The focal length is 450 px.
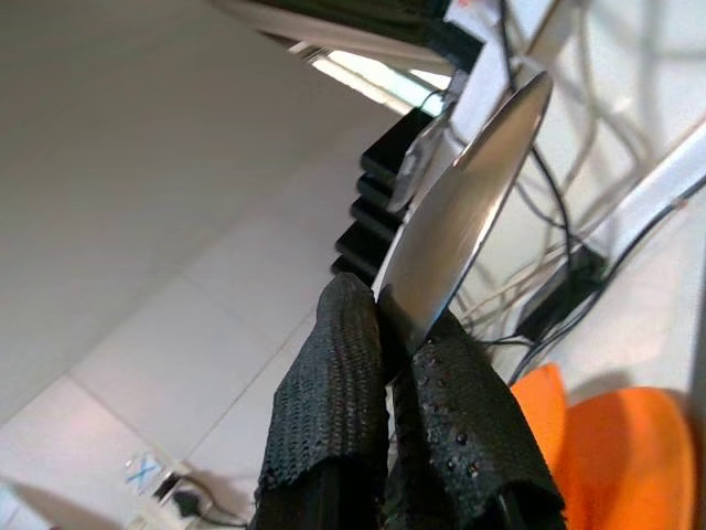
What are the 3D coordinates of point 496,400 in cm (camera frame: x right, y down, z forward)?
(2.0, 2.0, 6.2)

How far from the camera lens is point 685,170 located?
1.322 ft

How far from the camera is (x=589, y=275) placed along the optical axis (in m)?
0.486

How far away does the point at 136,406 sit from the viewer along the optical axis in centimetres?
84.8

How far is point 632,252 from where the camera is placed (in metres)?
0.459

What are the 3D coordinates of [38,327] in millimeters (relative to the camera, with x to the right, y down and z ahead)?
(-639, 140, 882)

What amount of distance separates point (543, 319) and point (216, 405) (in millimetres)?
640

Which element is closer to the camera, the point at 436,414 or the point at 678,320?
the point at 436,414

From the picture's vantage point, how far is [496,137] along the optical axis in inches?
3.20

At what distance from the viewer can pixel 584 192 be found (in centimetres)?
48.8

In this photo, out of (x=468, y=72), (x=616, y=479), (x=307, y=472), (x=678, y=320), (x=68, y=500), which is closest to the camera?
(x=307, y=472)

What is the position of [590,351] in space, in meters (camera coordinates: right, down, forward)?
(0.226, 0.089, 0.417)

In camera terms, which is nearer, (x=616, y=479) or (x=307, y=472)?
(x=307, y=472)

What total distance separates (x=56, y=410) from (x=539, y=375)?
89.3cm

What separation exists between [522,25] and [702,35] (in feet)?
0.449

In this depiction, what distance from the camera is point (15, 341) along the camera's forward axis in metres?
0.867

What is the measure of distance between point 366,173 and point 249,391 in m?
0.496

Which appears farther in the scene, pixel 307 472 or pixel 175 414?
pixel 175 414

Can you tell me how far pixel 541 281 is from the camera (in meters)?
0.578

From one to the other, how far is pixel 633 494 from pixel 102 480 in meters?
0.862

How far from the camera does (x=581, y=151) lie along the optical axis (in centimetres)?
46.0

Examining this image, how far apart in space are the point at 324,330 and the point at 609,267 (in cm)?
50.5

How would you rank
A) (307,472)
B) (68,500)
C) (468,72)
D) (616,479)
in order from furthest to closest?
(68,500), (468,72), (616,479), (307,472)
